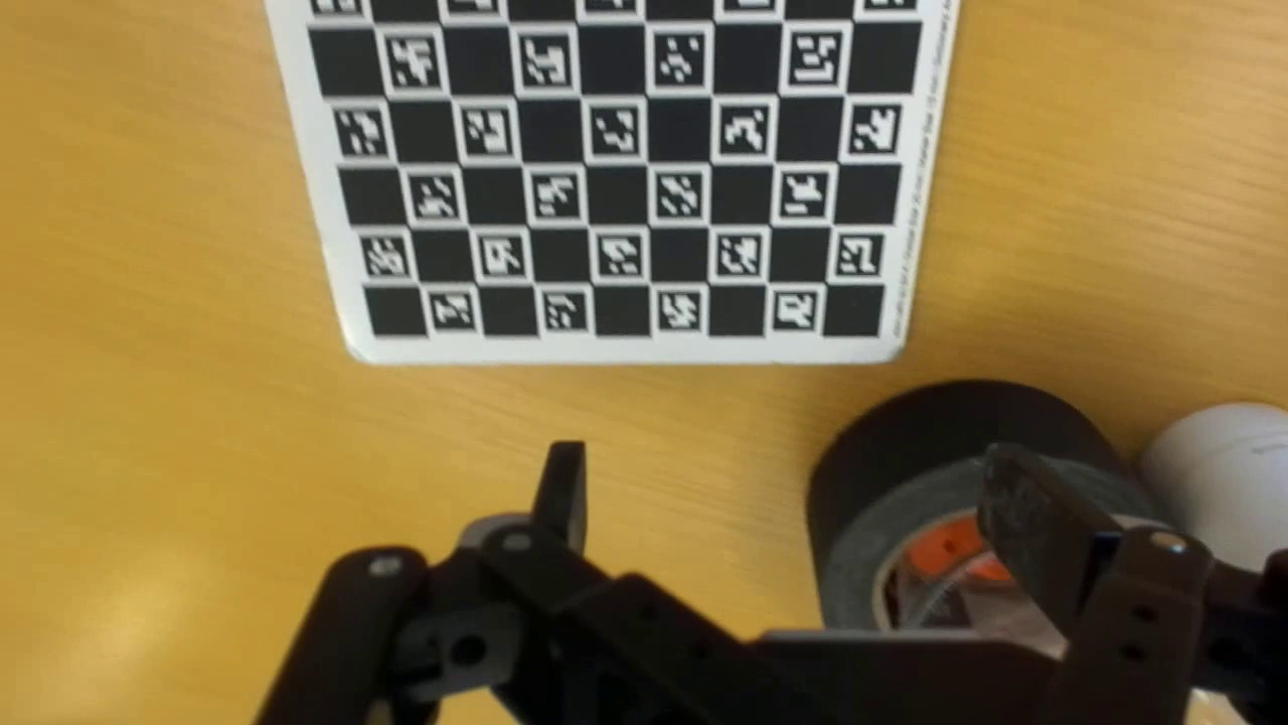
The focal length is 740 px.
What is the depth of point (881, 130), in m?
0.226
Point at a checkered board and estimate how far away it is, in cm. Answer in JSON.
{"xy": [619, 174], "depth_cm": 23.5}
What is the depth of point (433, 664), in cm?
11.1
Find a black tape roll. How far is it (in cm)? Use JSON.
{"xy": [897, 479], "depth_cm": 24.3}
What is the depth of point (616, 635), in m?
0.087
